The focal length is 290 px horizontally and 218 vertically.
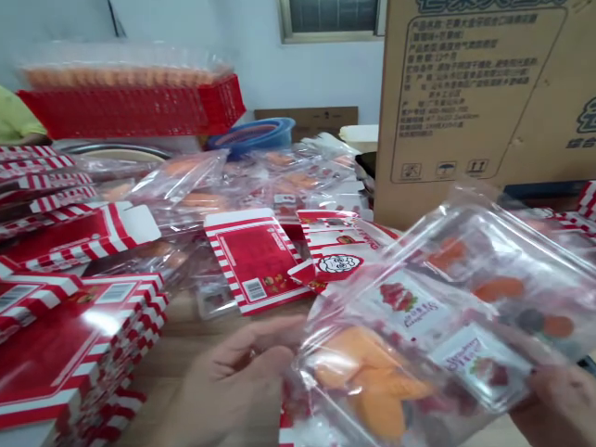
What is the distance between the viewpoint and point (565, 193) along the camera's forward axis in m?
0.501

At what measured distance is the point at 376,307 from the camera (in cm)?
18.5

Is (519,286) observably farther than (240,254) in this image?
No

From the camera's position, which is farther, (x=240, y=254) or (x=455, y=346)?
(x=240, y=254)

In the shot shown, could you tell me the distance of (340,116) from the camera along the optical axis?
191.6 cm

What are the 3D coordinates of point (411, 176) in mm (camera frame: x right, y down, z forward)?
(192, -106, 481)

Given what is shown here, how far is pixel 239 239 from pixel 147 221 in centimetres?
15.3

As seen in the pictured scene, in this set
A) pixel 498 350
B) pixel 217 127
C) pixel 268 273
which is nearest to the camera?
pixel 498 350

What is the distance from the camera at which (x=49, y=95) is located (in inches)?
28.96

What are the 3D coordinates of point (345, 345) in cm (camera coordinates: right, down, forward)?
(3.1, 10.5, 18.5)

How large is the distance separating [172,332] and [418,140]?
0.539 metres

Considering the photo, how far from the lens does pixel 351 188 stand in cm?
73.5

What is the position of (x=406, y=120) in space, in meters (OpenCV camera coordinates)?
(0.156, -0.197, 0.412)

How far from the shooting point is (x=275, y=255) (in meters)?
0.488

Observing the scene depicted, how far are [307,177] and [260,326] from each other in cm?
57.8

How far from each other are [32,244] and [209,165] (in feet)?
1.091

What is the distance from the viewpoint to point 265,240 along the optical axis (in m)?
0.505

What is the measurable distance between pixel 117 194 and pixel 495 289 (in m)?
0.665

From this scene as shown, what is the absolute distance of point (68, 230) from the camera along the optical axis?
18.88 inches

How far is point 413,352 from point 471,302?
0.055m

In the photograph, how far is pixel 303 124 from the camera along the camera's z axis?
2.034m

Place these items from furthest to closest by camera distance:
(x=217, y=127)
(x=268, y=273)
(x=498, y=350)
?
(x=217, y=127) > (x=268, y=273) > (x=498, y=350)
